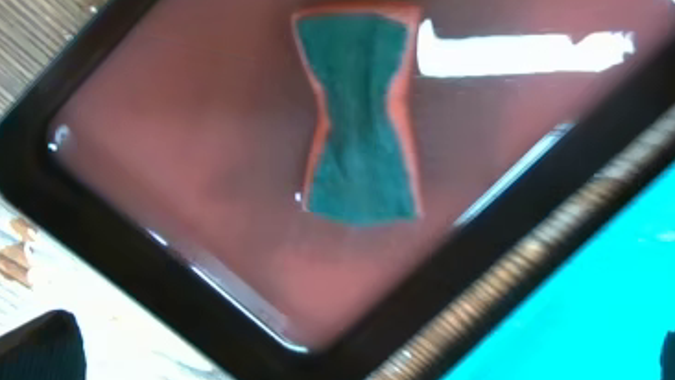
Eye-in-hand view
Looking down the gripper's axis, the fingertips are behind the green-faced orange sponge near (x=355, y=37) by 6.1 inches.
